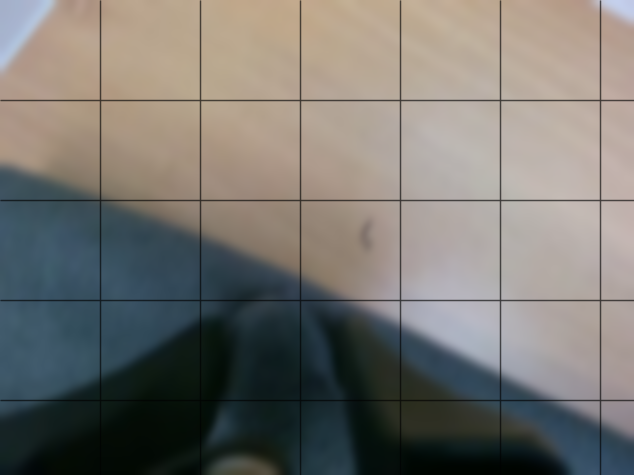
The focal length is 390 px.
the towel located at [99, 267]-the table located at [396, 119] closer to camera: the towel
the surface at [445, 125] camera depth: 141 mm
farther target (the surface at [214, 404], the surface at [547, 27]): the surface at [547, 27]
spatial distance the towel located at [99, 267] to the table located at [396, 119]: 111 mm
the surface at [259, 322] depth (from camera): 110 mm
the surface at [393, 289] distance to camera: 134 mm
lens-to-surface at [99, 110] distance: 141 mm
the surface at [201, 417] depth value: 94 mm
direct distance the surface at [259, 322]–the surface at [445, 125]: 96 mm
